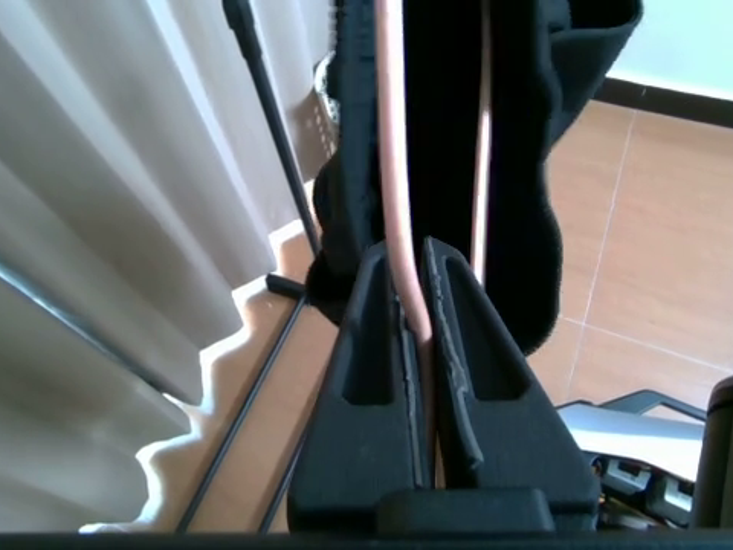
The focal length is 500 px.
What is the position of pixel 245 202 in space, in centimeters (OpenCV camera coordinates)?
(-26.3, -15.8, 108.4)

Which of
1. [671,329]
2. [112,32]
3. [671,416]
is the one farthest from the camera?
[671,329]

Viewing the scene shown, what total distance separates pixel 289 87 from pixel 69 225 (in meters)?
0.552

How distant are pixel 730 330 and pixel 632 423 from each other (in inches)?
19.00

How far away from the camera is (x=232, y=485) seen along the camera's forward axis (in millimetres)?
1066

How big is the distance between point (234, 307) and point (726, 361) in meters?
1.139

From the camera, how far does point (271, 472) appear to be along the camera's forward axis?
106.9 centimetres

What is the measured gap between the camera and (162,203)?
0.869 m

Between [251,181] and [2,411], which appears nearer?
[2,411]

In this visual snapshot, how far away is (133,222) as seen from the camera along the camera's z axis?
826 mm

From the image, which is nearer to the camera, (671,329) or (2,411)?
(2,411)

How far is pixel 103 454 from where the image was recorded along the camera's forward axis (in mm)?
938

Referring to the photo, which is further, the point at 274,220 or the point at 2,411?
the point at 274,220

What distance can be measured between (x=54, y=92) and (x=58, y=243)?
0.207m

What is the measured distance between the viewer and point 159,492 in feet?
3.528

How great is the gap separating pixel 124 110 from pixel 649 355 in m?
1.145

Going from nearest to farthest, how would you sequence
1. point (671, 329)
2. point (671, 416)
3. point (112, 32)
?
1. point (112, 32)
2. point (671, 416)
3. point (671, 329)

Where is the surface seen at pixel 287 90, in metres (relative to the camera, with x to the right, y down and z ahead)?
(-0.171, -0.401, 1.082)

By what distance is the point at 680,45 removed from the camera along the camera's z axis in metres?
1.341

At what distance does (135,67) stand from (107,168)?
15.1 centimetres

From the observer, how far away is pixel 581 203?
135.5cm

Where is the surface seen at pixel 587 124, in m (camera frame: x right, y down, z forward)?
(0.682, -0.466, 1.516)

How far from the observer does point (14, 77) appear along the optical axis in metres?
0.576
